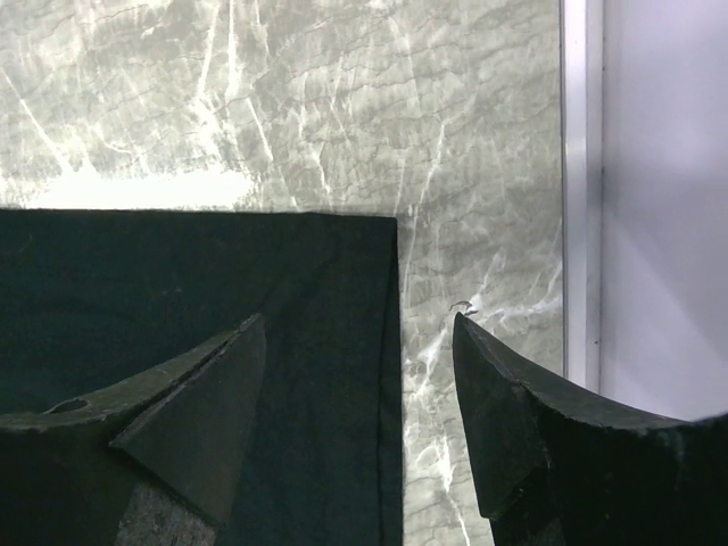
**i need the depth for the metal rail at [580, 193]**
It's about 189 mm away.

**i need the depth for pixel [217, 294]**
It's about 206 mm away.

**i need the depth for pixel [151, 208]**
It's about 199 mm away.

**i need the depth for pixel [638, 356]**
It's about 201 mm away.

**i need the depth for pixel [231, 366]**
It's about 114 mm away.

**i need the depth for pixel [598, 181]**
It's about 206 mm away.

